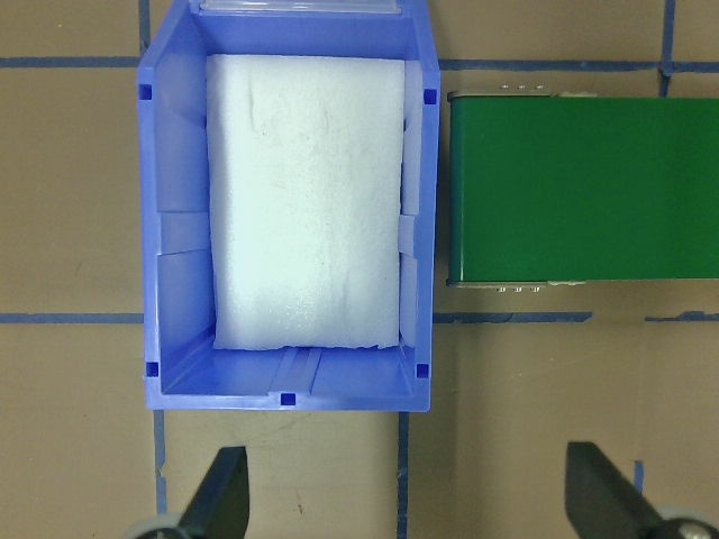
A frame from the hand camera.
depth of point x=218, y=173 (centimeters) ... 45.1
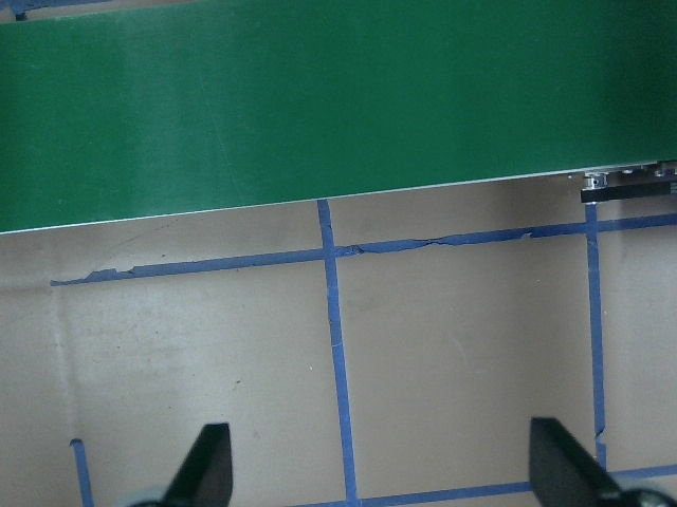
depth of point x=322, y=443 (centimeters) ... 45.7
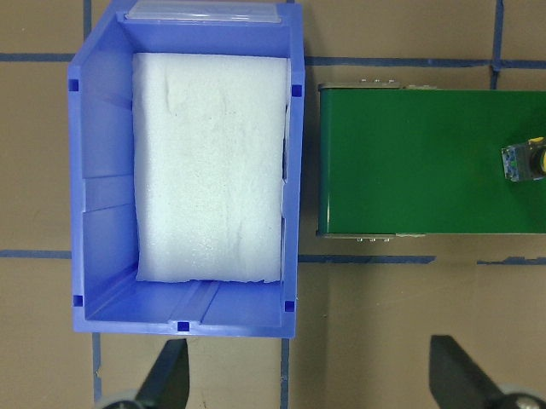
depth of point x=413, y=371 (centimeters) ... 50.0
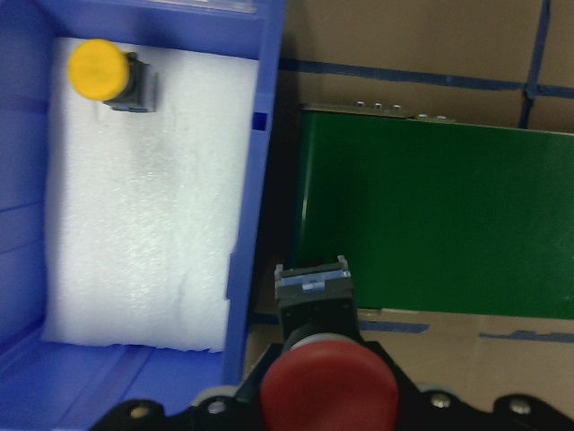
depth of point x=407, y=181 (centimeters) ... 32.2
